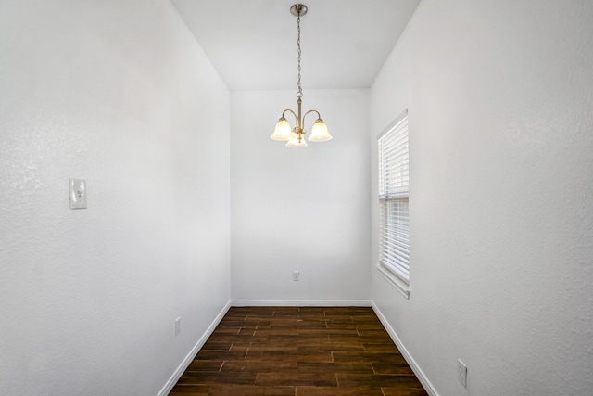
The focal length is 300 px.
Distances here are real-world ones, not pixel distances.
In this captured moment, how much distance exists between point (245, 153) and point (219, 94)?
78 cm

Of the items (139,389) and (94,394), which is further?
(139,389)

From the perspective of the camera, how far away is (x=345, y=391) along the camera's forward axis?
6.79ft

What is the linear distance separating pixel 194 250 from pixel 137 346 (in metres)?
0.96

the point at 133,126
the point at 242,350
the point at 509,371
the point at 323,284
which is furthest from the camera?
the point at 323,284

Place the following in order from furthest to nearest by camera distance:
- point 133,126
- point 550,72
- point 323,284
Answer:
point 323,284 → point 133,126 → point 550,72

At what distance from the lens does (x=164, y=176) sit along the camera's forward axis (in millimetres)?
2016

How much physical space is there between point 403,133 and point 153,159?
6.73ft

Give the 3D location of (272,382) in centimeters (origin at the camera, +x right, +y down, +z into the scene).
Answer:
(-17, 134, 218)

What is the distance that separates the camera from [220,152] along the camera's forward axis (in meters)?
3.39

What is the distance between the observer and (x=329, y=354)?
2.57m

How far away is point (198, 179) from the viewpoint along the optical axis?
2.70 m

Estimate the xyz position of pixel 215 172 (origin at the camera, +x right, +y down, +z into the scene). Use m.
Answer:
(-0.87, -0.27, 3.21)

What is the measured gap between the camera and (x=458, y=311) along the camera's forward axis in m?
1.63

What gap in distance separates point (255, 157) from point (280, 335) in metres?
2.10

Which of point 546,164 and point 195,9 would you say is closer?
point 546,164

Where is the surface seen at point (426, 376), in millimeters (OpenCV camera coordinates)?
(899, 1234, 2061)

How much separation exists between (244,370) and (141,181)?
164 cm

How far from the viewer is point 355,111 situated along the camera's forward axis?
3793mm

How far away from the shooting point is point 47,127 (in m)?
1.08

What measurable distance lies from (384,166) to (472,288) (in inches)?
77.8

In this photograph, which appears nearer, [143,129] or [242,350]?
[143,129]

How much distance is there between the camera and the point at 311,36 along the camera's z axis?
256 centimetres
